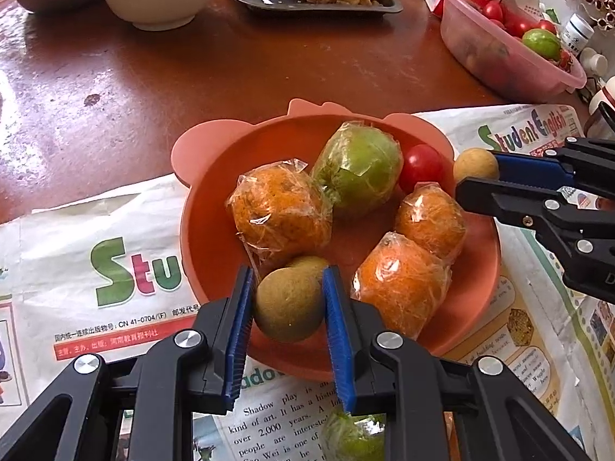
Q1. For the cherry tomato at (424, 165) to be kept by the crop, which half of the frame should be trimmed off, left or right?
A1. Left

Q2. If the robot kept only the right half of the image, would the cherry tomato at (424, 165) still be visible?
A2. Yes

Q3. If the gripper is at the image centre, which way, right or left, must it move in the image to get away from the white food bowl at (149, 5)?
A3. Right

